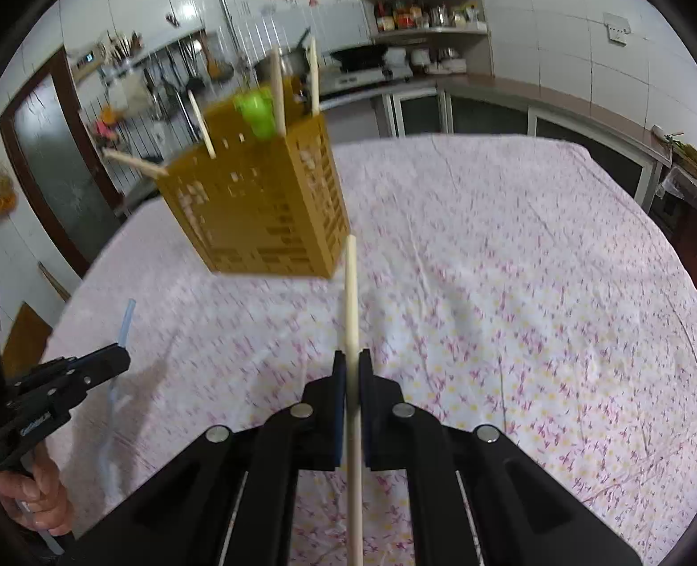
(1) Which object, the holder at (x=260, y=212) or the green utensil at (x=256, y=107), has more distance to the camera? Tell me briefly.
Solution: Looks like the holder.
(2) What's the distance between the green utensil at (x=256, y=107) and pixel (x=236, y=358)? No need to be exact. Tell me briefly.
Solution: Around 18 centimeters.
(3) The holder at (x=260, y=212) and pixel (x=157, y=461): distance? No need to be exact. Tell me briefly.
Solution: approx 22 centimeters
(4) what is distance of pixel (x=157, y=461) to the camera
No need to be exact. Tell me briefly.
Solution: Looks like 14 centimeters.
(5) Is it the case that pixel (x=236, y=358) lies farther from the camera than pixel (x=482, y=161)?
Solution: no
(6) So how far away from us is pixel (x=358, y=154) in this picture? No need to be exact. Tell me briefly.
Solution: Close to 41 centimeters.
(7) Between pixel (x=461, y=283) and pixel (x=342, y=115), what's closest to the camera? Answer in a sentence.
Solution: That would be pixel (x=461, y=283).
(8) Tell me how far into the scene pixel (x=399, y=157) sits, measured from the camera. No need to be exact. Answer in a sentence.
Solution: It's 38 centimeters away.
